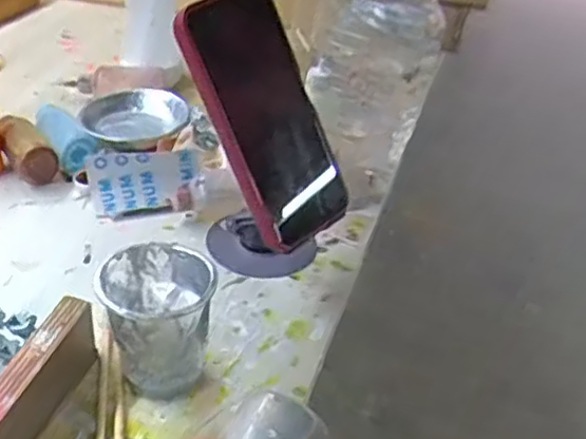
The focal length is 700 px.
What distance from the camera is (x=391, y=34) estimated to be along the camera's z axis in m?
0.641

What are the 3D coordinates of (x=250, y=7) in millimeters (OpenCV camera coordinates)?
(-29, -136, 476)

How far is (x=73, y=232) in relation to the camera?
21.44 inches

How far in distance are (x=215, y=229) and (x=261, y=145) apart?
10.7cm

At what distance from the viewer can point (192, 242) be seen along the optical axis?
21.64 inches

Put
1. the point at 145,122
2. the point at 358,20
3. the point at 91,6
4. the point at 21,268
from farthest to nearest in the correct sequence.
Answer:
the point at 91,6 > the point at 145,122 > the point at 358,20 > the point at 21,268

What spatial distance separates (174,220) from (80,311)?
0.566 ft

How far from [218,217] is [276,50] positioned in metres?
0.142

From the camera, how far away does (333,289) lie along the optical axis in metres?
0.511

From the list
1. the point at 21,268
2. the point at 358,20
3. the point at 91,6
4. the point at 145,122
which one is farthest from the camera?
the point at 91,6

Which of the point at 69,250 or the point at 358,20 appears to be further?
the point at 358,20

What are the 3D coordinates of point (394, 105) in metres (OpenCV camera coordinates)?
(0.083, -0.096, 0.639)

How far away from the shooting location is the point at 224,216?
0.566m

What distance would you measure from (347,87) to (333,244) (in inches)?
5.78

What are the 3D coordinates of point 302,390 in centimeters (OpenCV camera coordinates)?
(0.6, 10.5, 43.0)

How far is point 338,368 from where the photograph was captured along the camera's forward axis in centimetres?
172.6

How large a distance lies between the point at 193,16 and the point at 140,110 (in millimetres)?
262

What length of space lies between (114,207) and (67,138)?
0.088m

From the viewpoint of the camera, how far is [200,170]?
59.8 cm

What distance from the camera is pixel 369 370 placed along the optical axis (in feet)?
5.738

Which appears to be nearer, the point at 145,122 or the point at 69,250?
the point at 69,250

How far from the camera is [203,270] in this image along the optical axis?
405mm
